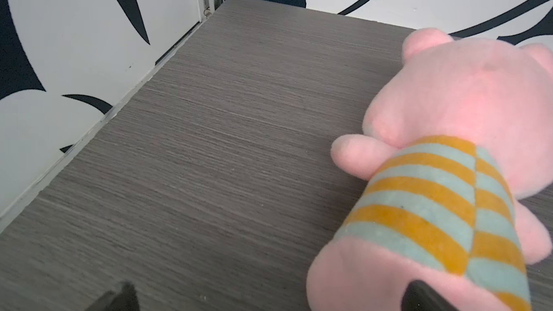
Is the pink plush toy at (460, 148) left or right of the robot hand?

Looks like right.

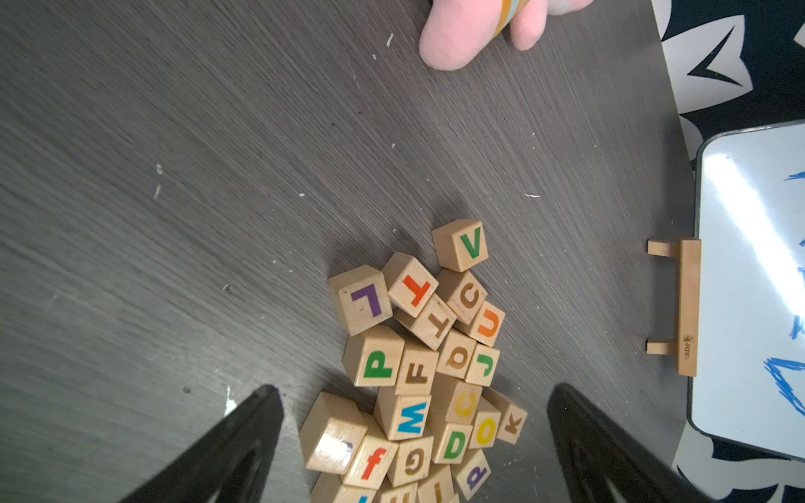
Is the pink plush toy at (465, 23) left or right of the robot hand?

Looks like right.

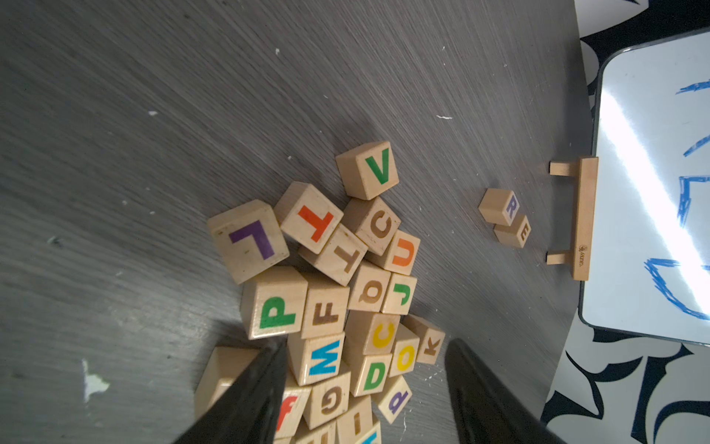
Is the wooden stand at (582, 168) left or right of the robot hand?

Looks like right.

